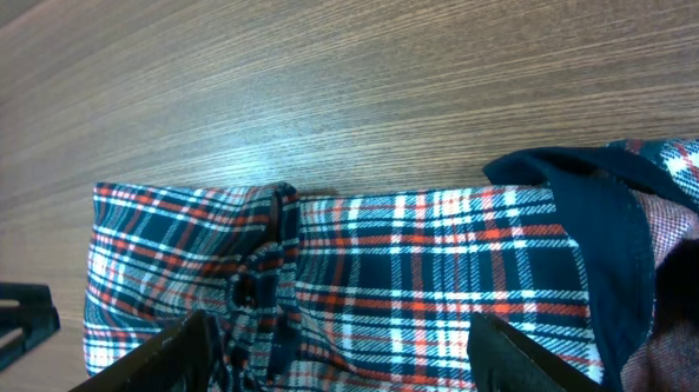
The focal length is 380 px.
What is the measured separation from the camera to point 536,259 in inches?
6.92

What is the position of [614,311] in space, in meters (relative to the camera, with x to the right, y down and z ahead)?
(0.107, 0.047, 0.154)

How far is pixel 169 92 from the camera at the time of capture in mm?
334

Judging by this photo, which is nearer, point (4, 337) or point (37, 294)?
point (4, 337)

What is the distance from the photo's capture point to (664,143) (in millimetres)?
162

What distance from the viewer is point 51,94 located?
0.432m

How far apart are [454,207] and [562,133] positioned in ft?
0.214

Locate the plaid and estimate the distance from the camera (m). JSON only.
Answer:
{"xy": [423, 261], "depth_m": 0.205}

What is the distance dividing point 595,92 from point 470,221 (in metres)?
0.087

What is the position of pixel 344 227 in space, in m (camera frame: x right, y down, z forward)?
(-0.003, 0.019, 0.228)

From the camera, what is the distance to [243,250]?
24.9 centimetres

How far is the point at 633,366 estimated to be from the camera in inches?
6.34

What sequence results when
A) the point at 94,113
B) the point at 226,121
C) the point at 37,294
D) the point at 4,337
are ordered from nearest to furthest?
the point at 4,337, the point at 37,294, the point at 226,121, the point at 94,113

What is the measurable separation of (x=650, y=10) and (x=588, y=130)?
6.1 cm

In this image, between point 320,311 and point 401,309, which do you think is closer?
point 401,309

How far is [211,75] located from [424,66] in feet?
0.591

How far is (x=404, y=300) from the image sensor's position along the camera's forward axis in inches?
8.15

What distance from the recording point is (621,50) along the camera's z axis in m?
0.181
